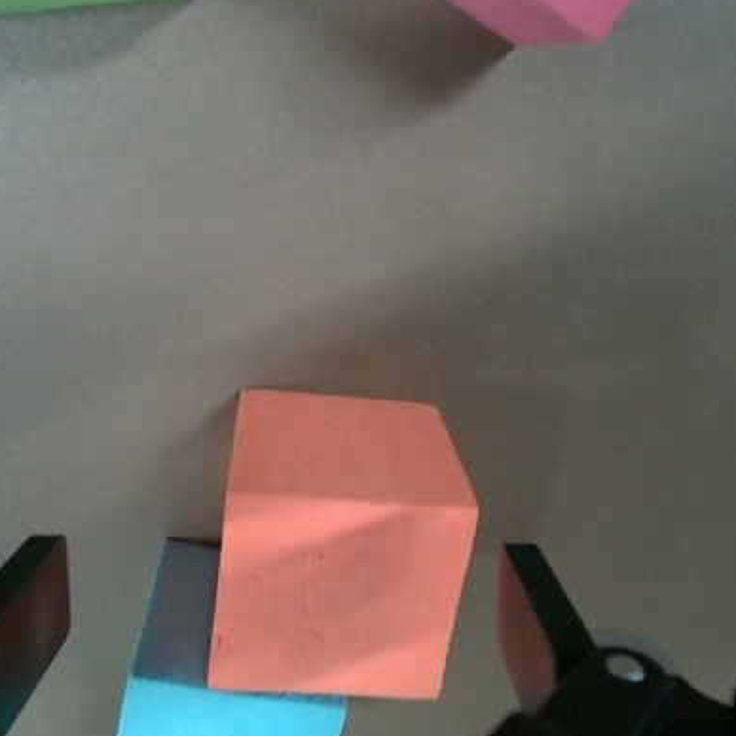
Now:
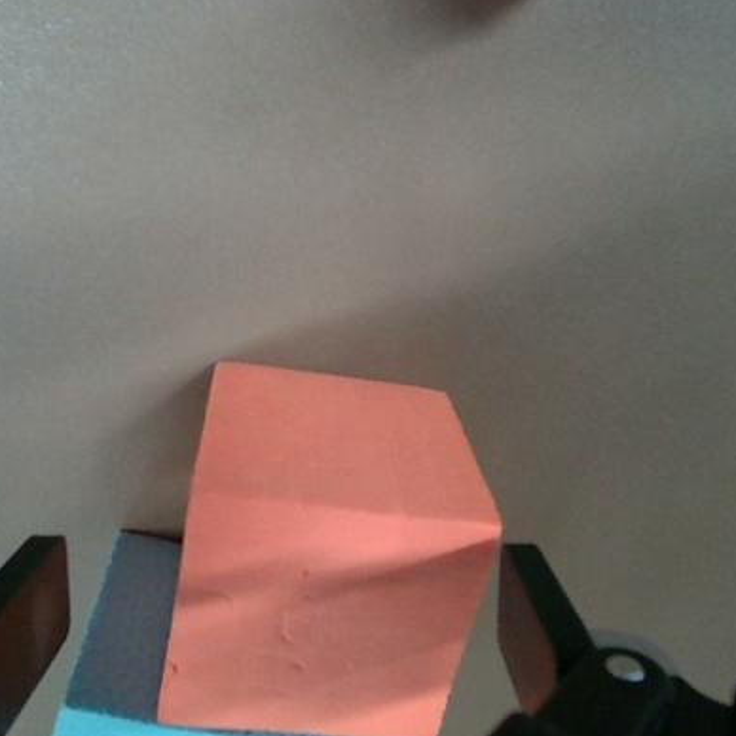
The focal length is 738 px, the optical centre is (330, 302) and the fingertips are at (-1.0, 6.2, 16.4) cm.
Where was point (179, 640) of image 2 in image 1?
[223, 616]
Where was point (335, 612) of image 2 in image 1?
[348, 588]
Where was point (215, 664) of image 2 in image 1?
[253, 636]
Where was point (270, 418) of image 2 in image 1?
[288, 432]
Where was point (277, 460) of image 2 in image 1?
[295, 465]
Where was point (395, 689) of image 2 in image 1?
[401, 652]
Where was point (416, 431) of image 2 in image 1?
[409, 437]
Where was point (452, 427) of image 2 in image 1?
[440, 433]
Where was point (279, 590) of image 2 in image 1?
[302, 571]
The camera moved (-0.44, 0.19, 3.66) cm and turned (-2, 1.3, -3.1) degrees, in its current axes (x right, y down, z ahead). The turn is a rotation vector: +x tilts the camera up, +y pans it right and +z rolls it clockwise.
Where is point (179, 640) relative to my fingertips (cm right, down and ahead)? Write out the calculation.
In image 1: (223, 616)
Lens distortion: small
Without the rotation = (223, 616) rotated by (2, -1.3, 3.1) degrees = (191, 581)
Disparity in y = 581 - 640 = -59 px
Pixels from centre = 581 - 302 = 279 px
Depth = (focal length * move down - pixels from centre * move ahead) / disparity = (738 * 0.19 - 279 * 3.66) / (-59) = (140.22 - 1021.14) / (-59) = -880.92 / (-59) = 14.9 cm
Right of the camera = (x - centre x) * depth / focal length = (179 - 330) * 14.9 / 738 = -3.0 cm
Down from the camera = (y - centre y) * depth / focal length = (640 - 302) * 14.9 / 738 = 6.8 cm
From the fingertips = (right, down, depth) - fingertips = (-3.0, 6.8, 14.9) - (-1.0, 6.2, 16.4) = (-2.0, 0.6, -1.5) cm
Would the fingertips close on that exact spot? maybe
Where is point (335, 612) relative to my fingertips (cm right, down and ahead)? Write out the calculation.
In image 1: (348, 588)
Lens distortion: small
Without the rotation = (348, 588) rotated by (2, -1.3, 3.1) degrees = (317, 559)
Disparity in y = 559 - 612 = -53 px
Pixels from centre = 559 - 302 = 257 px
Depth = (focal length * move down - pixels from centre * move ahead) / disparity = (738 * 0.19 - 257 * 3.66) / (-53) = (140.22 - 940.62) / (-53) = -800.4 / (-53) = 15.1 cm
Right of the camera = (x - centre x) * depth / focal length = (335 - 330) * 15.1 / 738 = 0.1 cm
Down from the camera = (y - centre y) * depth / focal length = (612 - 302) * 15.1 / 738 = 6.3 cm
From the fingertips = (right, down, depth) - fingertips = (0.1, 6.3, 15.1) - (-1.0, 6.2, 16.4) = (1.1, 0.1, -1.3) cm
Would the fingertips close on that exact spot? yes
